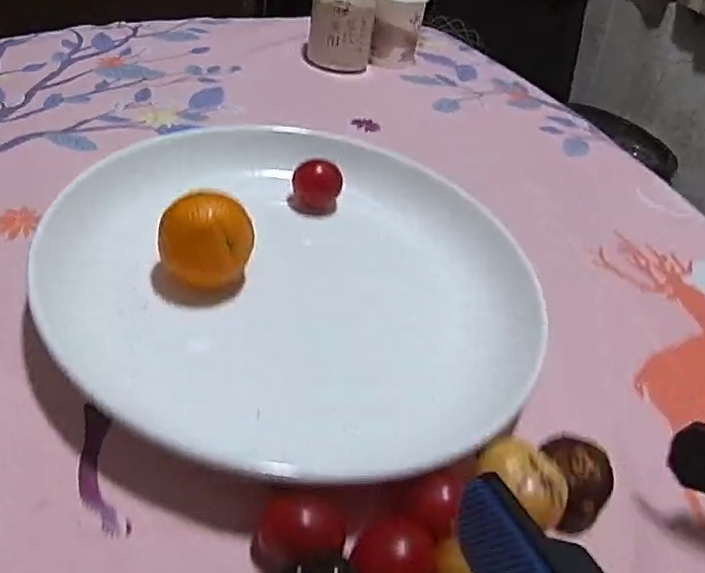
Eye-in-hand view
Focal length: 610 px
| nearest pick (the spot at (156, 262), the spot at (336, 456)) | spot at (336, 456) |
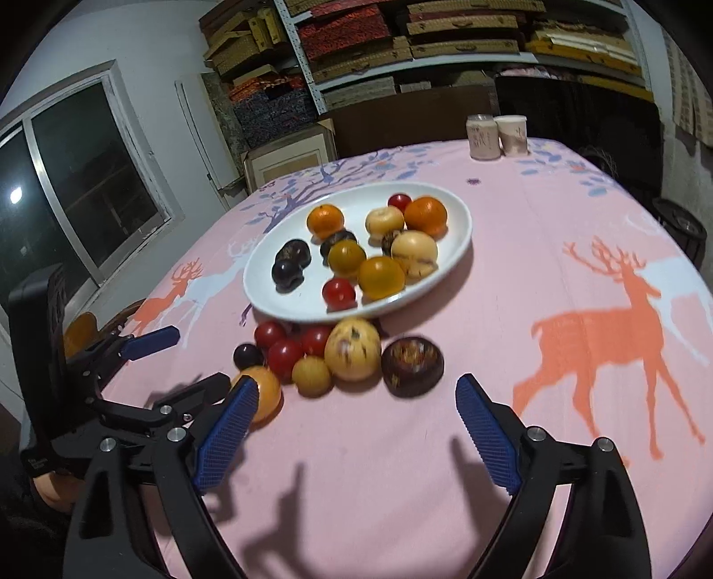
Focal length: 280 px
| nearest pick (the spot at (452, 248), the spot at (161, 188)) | spot at (452, 248) |
